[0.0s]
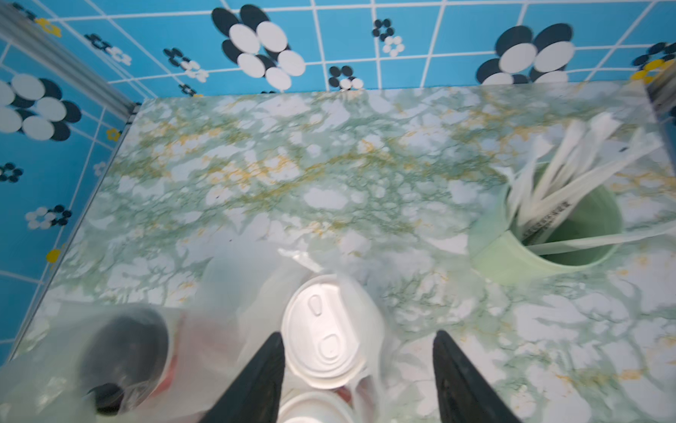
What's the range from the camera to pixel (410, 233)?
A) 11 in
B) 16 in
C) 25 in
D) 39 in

B

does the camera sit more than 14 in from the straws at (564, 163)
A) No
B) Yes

A

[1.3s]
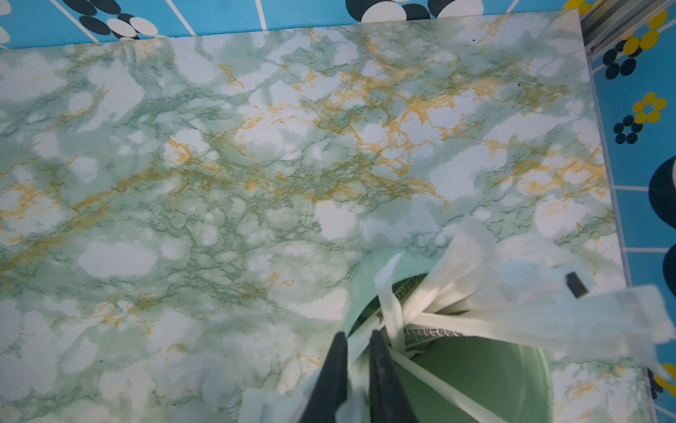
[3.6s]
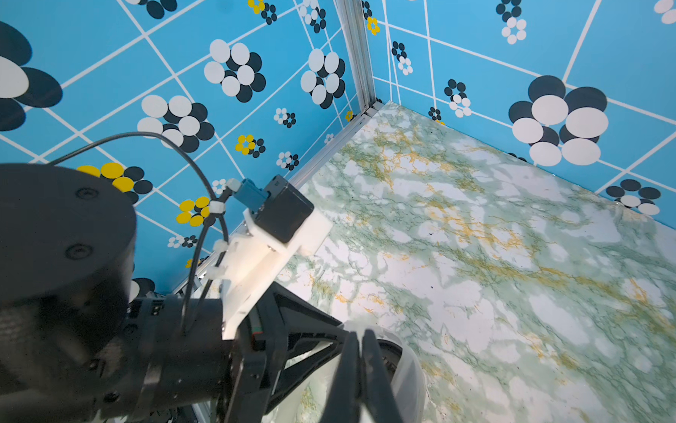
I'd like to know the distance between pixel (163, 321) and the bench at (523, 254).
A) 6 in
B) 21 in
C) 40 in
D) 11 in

B

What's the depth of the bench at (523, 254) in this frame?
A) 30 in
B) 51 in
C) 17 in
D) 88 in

C

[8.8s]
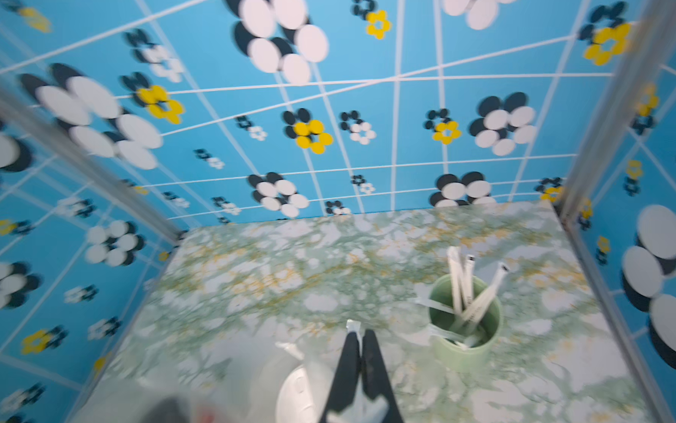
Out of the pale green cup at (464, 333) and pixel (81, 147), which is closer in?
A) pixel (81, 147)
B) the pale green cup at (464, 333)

B

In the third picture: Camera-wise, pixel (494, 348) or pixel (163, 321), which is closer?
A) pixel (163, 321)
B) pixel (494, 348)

A

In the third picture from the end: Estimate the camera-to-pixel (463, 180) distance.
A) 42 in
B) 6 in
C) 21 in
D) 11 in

D

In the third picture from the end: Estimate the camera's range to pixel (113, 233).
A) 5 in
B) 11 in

B

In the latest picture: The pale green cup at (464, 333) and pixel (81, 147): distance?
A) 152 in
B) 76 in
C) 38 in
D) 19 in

C

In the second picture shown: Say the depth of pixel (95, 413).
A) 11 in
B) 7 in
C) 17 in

A

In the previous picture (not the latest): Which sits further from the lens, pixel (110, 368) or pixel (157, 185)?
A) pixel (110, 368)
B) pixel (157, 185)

B

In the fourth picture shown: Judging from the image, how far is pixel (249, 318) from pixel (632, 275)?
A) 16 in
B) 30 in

B

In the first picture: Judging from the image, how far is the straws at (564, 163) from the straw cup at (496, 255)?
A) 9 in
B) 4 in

B

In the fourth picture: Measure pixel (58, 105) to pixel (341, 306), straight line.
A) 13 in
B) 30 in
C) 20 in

B

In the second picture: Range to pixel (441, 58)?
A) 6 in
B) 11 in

B

